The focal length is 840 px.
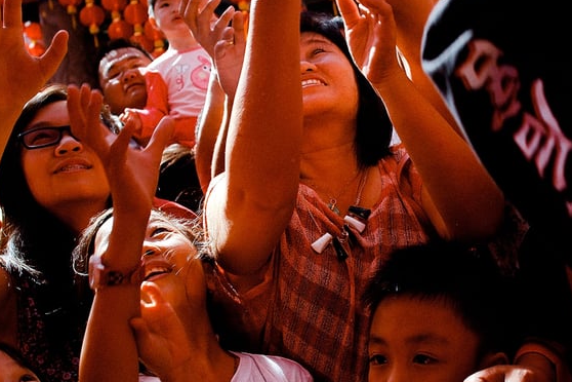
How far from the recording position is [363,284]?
151 cm

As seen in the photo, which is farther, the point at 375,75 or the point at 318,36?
the point at 318,36

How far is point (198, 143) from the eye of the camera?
80.0 inches

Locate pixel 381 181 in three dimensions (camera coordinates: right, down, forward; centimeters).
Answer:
(19, -2, 165)

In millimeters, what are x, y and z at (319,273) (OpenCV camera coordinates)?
(61, 150, 1523)

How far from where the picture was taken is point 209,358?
5.16ft

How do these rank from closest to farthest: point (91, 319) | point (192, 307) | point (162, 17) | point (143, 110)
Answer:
point (91, 319)
point (192, 307)
point (143, 110)
point (162, 17)

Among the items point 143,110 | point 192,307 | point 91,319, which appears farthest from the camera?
point 143,110

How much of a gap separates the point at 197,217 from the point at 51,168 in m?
0.35

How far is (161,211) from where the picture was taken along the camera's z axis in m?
1.92

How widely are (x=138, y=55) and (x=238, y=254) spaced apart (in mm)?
3001

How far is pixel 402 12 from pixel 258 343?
68 cm

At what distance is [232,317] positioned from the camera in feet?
5.46

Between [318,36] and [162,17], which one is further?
[162,17]

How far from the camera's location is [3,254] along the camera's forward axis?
78.6 inches

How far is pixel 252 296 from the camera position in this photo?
61.4 inches

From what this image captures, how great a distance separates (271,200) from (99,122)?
0.30m

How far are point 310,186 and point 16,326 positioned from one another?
708 mm

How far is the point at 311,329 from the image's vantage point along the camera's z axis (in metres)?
1.54

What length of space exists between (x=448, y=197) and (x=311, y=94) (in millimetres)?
404

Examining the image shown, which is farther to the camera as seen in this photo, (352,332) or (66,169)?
(66,169)

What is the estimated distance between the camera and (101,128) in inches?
51.8

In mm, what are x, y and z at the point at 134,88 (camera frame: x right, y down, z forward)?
(-649, -438, 3755)
